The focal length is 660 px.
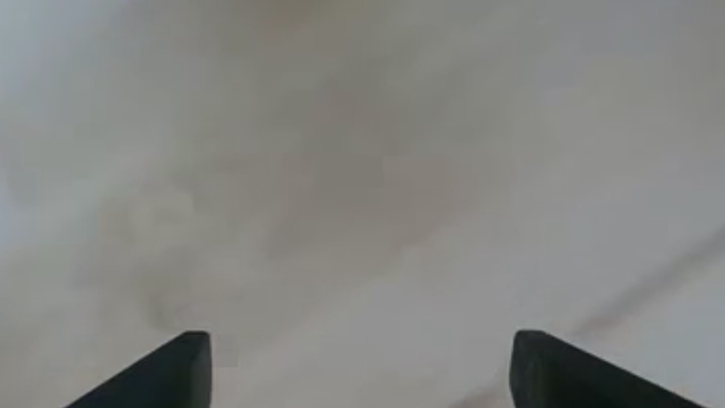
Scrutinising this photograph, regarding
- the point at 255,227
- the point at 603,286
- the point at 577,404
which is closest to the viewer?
the point at 577,404

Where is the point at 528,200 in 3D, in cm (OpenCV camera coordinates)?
(5.0, -0.1, 20.5)

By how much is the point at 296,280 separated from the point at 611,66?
0.119 meters

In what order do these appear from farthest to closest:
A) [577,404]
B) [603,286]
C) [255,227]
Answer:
[255,227] → [603,286] → [577,404]

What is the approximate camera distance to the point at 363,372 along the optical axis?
0.196 metres

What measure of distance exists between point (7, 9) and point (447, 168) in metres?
0.194

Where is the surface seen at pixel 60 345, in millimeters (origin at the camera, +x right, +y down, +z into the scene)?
(-103, 48, 214)

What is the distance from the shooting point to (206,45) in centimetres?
24.3

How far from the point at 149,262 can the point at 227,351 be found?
0.140 ft

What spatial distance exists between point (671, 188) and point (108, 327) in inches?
7.12

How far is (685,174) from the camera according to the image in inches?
7.89

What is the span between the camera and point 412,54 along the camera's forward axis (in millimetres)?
228

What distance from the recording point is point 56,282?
0.222 m

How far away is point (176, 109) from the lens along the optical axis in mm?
237

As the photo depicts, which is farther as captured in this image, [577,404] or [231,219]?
[231,219]

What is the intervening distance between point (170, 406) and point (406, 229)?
0.446 ft

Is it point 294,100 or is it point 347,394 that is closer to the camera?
point 347,394

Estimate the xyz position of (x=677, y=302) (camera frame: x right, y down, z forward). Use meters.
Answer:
(0.087, 0.028, 0.189)

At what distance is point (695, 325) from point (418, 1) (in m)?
0.135

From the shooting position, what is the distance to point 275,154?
224mm

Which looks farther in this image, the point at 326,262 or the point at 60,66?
the point at 60,66

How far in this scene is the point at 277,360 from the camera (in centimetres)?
20.1

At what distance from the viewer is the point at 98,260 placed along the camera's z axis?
0.222m
